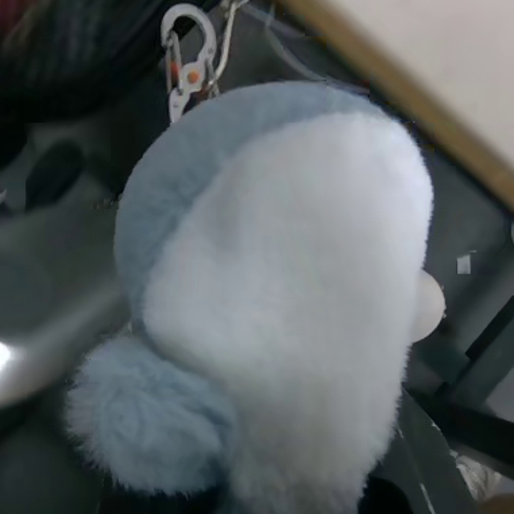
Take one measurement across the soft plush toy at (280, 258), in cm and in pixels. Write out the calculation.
True size ≈ 5.2 cm
Endpoints: (188, 492), (347, 88)
Size in the image = √((347 − 188)² + (492 − 88)²) = 434 px
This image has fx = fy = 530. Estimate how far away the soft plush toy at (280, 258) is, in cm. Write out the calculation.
Depth = focal length × true size ÷ size in the image = 530 × 5.2 ÷ 434 = 6.4 cm
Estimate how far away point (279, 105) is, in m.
0.065
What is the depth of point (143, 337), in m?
0.064
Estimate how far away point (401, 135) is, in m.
0.064
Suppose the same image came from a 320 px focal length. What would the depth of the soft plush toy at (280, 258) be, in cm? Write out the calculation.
Depth = focal length × true size ÷ size in the image = 320 × 5.2 ÷ 434 = 3.8 cm
